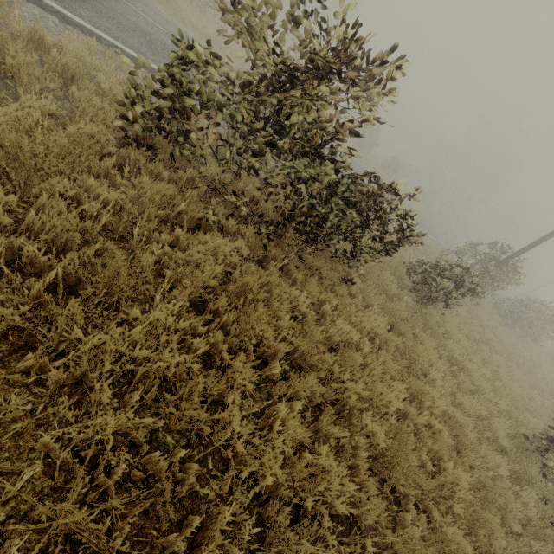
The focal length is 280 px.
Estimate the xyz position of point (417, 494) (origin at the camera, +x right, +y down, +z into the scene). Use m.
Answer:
(1.93, 2.99, 3.81)

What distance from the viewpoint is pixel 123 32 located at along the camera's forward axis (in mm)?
6938

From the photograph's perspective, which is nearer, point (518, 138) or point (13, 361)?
point (13, 361)

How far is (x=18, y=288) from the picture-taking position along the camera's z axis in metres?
2.32

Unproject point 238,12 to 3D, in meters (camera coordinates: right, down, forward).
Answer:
(-0.46, -3.17, 3.32)

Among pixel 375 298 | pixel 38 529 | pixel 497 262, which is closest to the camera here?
pixel 38 529

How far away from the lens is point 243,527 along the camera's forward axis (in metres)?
2.33

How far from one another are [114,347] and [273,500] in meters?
2.18

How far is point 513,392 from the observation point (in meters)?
8.88

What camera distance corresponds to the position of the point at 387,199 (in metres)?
5.00

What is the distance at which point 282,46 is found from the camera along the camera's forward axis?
12.2ft

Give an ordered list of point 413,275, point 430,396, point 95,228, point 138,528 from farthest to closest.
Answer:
point 413,275, point 430,396, point 95,228, point 138,528

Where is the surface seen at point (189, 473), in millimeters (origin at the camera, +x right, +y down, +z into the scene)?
(-741, 1661, 2336)

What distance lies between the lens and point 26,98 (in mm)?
3430

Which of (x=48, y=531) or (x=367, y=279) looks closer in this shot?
(x=48, y=531)

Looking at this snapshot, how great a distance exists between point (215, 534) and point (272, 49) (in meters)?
4.95

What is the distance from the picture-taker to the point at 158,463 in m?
2.20

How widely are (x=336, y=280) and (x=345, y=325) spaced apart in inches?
51.7

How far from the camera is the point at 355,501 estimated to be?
10.1ft

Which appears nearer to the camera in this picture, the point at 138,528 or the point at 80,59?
the point at 138,528

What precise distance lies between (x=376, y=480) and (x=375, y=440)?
1.51 ft

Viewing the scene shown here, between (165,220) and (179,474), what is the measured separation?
3.36m
